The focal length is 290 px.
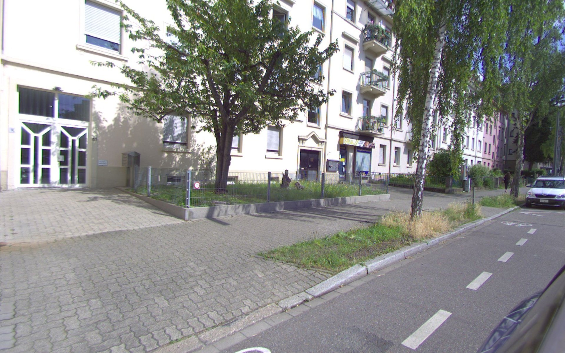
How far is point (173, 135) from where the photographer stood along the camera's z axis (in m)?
12.7

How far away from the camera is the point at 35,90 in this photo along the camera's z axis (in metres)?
9.52

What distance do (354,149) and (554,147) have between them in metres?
42.5

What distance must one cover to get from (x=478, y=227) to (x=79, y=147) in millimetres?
13165

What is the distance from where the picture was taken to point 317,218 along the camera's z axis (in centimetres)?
769

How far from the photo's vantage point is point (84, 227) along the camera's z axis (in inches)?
219

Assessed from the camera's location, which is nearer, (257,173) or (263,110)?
(263,110)

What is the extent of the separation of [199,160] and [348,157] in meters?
12.1

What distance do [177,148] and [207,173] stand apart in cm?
175

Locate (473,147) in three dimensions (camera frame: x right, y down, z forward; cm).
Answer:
(2901, -366, 4339)

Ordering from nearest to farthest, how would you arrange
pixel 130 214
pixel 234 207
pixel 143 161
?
pixel 130 214, pixel 234 207, pixel 143 161

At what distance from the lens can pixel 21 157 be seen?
9.36 meters

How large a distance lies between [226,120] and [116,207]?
3.90m

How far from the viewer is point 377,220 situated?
726cm

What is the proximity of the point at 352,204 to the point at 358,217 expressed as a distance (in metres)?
2.62

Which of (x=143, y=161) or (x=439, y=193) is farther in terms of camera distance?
(x=439, y=193)

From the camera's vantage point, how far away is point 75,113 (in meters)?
10.2

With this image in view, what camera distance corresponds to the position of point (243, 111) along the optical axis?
9242 mm

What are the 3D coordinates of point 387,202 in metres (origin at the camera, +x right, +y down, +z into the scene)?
(4.49, 1.15, 12.07)

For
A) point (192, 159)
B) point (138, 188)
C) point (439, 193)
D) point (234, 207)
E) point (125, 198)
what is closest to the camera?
point (234, 207)

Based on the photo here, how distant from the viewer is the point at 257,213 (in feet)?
26.1

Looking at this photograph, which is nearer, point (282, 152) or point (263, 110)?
point (263, 110)

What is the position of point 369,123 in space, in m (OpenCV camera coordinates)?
(6.82, -3.54, 21.90)
